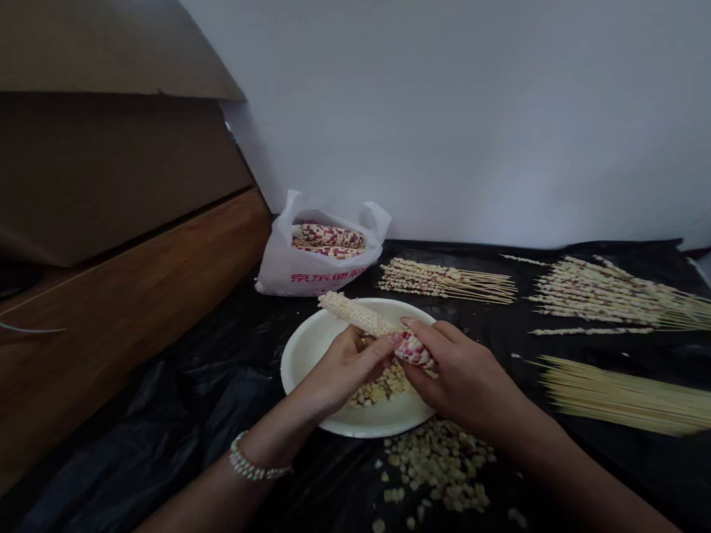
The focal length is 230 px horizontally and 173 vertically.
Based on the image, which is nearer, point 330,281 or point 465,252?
point 330,281

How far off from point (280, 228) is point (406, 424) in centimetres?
33.9

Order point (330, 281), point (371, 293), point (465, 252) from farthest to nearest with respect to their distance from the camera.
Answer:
point (465, 252)
point (371, 293)
point (330, 281)

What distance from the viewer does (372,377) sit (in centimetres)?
22.7

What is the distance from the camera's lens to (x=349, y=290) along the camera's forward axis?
47.2cm

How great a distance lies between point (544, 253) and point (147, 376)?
0.775 metres

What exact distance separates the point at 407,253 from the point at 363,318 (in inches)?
13.43

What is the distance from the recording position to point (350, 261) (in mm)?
375

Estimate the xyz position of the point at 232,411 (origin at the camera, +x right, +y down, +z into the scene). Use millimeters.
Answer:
(-155, 242, 297)

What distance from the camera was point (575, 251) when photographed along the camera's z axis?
506 mm

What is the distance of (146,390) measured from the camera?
294mm

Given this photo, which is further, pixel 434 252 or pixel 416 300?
pixel 434 252

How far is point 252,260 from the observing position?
54.5cm

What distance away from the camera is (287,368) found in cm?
28.5

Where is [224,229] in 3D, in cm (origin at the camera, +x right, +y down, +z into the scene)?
(-25.6, -9.7, 47.6)

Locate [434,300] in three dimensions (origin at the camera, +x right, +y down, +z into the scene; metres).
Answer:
(0.149, 0.086, 0.426)

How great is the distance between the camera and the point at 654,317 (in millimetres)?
331

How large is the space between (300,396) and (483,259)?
19.71 inches

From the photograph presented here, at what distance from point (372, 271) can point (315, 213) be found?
0.690ft

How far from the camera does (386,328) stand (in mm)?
243

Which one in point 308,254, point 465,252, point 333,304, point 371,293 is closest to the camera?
point 333,304

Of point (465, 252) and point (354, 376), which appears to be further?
point (465, 252)

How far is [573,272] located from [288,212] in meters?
0.545
